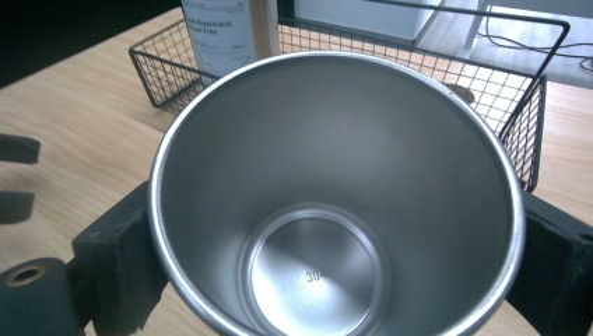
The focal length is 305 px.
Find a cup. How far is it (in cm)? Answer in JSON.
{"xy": [336, 189], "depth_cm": 11.3}
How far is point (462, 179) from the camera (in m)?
0.080
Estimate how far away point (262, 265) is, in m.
0.108
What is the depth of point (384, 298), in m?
0.099
